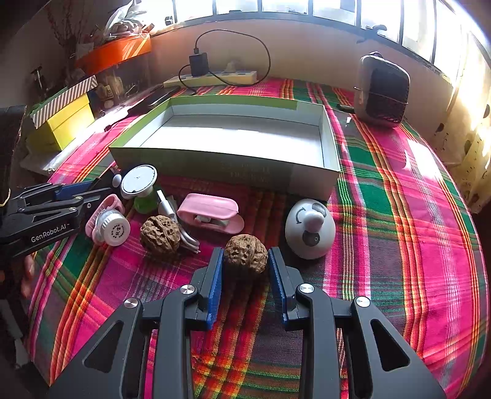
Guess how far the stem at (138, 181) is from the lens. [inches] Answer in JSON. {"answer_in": 5.4}
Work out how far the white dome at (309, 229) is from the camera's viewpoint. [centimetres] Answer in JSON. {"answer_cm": 11.8}
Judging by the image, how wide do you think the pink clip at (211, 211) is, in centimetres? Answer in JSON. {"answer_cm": 2.6}
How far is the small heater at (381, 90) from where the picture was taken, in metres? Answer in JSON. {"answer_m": 0.215}
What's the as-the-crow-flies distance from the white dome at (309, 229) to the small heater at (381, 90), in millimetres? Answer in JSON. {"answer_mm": 306}
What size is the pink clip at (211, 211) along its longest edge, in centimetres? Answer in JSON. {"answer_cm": 4.8}
